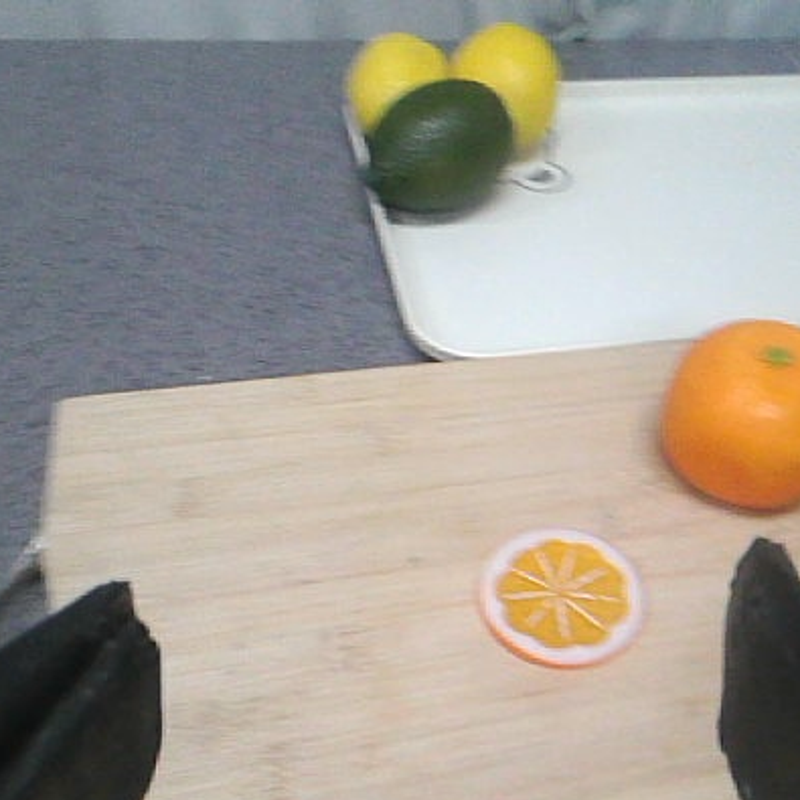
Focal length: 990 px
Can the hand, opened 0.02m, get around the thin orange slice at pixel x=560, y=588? no
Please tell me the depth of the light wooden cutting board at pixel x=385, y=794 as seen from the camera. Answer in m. 0.293m
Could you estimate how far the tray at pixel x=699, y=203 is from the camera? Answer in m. 0.575m
